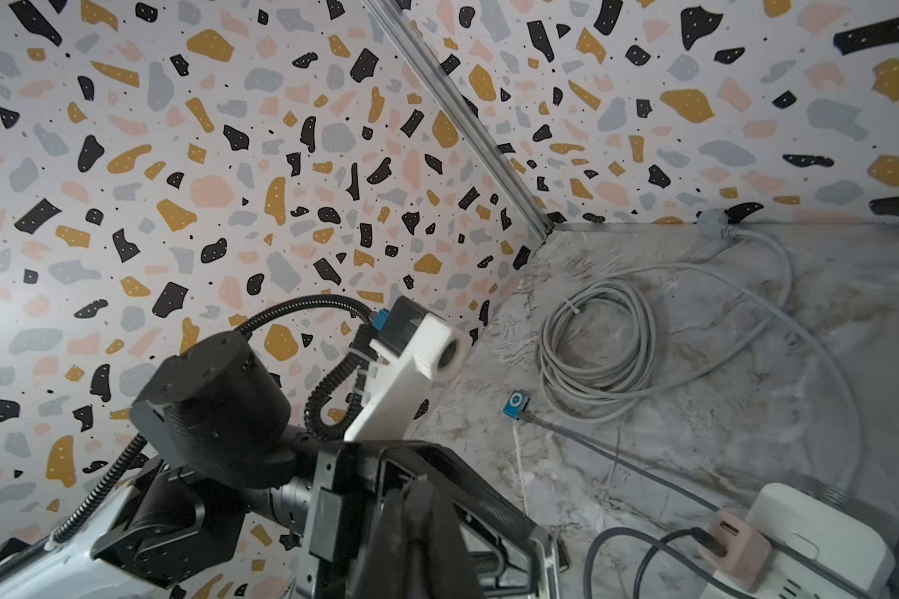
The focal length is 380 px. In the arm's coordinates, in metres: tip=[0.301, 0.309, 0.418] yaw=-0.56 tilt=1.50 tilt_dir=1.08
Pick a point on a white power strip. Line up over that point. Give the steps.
White power strip: pixel (828, 536)
Spot straight below the gripper: below the picture
Offset right in the picture ≈ 0.109 m
Offset up in the picture ≈ 0.104 m
Picture right, in the arm's axes = (cos(yaw), sin(yaw)) = (cos(-0.56), sin(-0.56)) = (0.847, -0.531)
Picture up, in the arm's axes = (-sin(yaw), cos(yaw)) = (0.531, 0.847)
Move = offset right × picture right + offset up × picture up = 0.109 × (0.847, -0.531) + 0.104 × (0.531, 0.847) = (0.148, 0.030) m
New position = tip + move = (0.301, 0.309) + (0.148, 0.030) = (0.449, 0.339) m
Length of the move = √(0.148² + 0.030²) = 0.151 m
Already lined up (within 0.02 m)? 0.151 ≥ 0.02, so no
